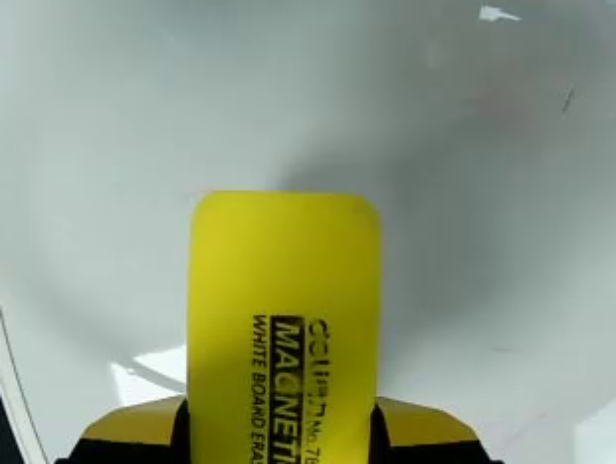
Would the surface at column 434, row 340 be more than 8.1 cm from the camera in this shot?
yes
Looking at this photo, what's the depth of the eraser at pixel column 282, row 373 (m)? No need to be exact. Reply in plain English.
The distance between the lens and the eraser at pixel column 282, row 373 is 0.10 m.
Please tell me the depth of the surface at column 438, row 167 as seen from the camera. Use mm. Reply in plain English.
Along the camera's viewing axis, the surface at column 438, row 167 is 188 mm out.
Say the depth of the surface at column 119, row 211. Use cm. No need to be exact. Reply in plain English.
In camera coordinates, the surface at column 119, row 211 has a depth of 18 cm.
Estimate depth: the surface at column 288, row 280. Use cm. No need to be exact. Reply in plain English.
From where the picture was taken, the surface at column 288, row 280 is about 10 cm away.
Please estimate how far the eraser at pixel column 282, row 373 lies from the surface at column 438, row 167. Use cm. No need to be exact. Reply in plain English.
The real-world distance between the eraser at pixel column 282, row 373 and the surface at column 438, row 167 is approximately 13 cm.
